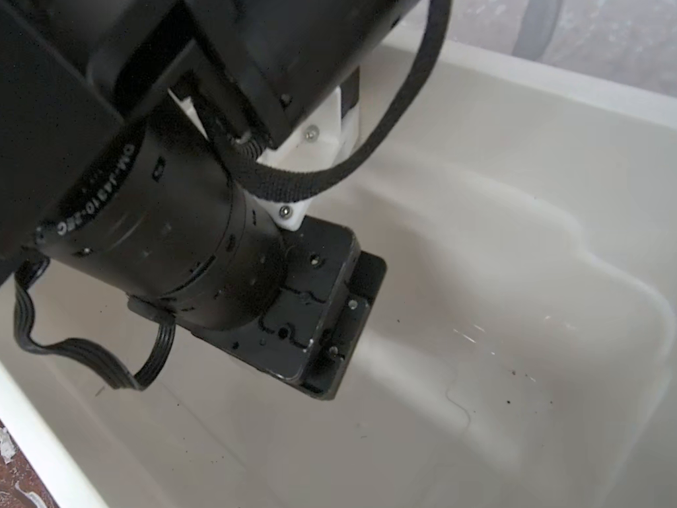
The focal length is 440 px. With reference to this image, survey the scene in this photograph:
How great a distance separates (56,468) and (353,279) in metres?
0.143

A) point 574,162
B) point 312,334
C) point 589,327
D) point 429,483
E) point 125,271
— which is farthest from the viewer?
point 429,483

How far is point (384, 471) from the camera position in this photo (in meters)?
0.290

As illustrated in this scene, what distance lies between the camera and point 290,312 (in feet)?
0.632

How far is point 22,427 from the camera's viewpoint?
0.136 meters

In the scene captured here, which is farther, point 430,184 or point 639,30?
point 639,30

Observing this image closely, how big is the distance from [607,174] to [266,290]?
0.138 meters

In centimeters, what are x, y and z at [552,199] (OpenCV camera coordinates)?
(8.7, -2.1, 23.2)

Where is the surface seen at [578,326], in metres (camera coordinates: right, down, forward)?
(0.116, 0.037, 0.271)

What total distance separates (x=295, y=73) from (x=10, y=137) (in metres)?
0.070

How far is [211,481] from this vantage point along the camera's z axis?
282mm

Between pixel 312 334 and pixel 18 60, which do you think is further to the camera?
pixel 312 334

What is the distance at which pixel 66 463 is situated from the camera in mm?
130

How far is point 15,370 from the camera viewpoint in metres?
0.157

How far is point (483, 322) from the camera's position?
1.077 feet

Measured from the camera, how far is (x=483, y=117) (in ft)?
0.744

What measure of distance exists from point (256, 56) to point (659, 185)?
0.539 ft

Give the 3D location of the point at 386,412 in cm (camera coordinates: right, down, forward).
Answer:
(2.8, 9.9, 30.9)

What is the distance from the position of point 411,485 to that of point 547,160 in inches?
7.25

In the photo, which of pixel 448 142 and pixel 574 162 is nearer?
pixel 574 162

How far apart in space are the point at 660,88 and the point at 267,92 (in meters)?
0.391

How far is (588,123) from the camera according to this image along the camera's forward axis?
0.206m

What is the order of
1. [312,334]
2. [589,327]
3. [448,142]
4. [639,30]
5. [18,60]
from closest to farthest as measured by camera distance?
1. [18,60]
2. [312,334]
3. [448,142]
4. [589,327]
5. [639,30]
